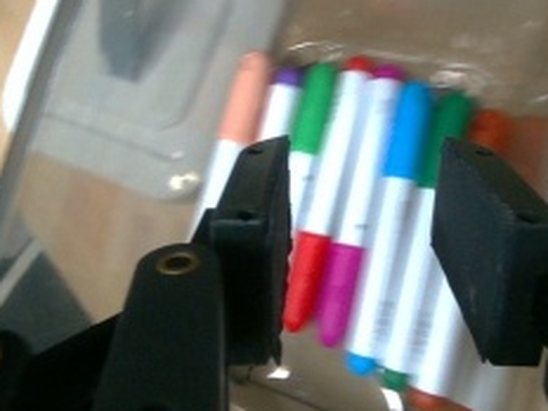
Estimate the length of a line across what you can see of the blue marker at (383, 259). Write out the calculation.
True size ~ 13.5 cm
Endpoints: (360, 374), (419, 83)
Apparent size = sqrt((419 - 360)**2 + (374 - 83)**2) = 297 px
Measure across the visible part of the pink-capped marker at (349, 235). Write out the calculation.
True size ~ 13.6 cm
Endpoints: (326, 343), (388, 64)
Apparent size = sqrt((388 - 326)**2 + (343 - 64)**2) = 286 px
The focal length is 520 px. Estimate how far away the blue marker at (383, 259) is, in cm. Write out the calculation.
Distance from the camera = focal length * true size / apparent size = 520 * 13.5 / 297 = 23.6 cm
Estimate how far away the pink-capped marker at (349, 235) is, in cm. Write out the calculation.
Distance from the camera = focal length * true size / apparent size = 520 * 13.6 / 286 = 24.7 cm
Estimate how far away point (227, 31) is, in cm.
29.0
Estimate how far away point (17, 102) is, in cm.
32.5
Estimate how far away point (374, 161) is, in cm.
24.0
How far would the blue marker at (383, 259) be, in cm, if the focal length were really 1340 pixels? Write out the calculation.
Distance from the camera = focal length * true size / apparent size = 1340 * 13.5 / 297 = 60.9 cm
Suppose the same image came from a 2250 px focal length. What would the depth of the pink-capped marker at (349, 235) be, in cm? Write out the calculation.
Distance from the camera = focal length * true size / apparent size = 2250 * 13.6 / 286 = 107.0 cm
